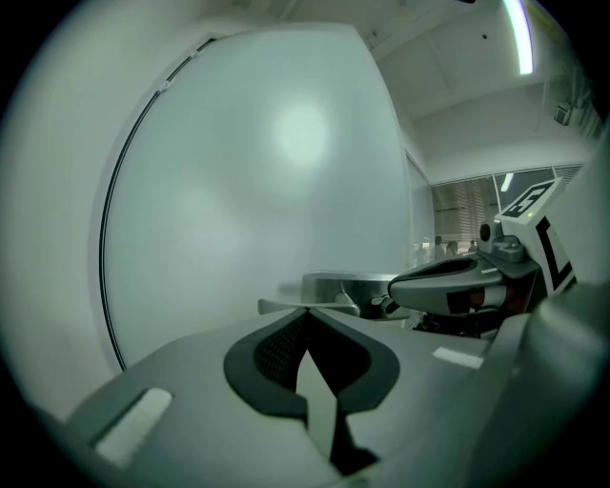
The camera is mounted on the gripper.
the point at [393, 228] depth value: 99.9 cm
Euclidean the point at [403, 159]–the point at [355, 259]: 130.4 cm
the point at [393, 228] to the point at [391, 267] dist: 29.7 cm
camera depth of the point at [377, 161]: 92.2 cm
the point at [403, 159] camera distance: 121.1 cm
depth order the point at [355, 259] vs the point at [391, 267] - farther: the point at [391, 267]
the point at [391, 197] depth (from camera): 99.9 cm
